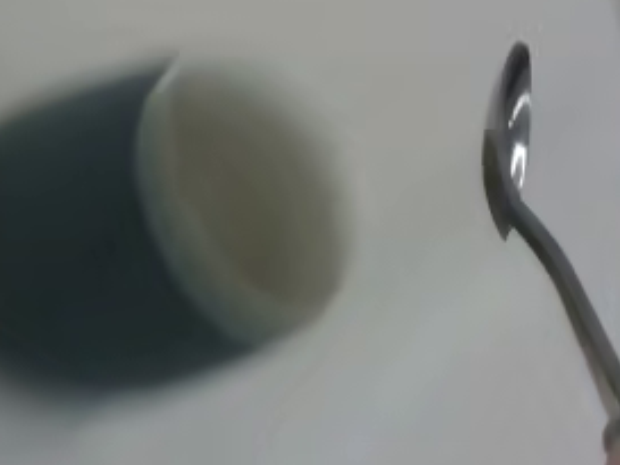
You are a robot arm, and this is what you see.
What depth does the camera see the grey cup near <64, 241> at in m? 0.339
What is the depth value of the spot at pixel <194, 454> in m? 0.436
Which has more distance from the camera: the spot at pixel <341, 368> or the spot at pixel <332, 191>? spot at pixel <341, 368>
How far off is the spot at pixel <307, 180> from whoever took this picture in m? 0.378
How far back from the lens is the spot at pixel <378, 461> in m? 0.514
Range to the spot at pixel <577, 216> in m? 0.707
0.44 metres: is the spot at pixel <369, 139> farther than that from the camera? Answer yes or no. yes
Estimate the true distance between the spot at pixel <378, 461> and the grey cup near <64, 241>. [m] 0.212
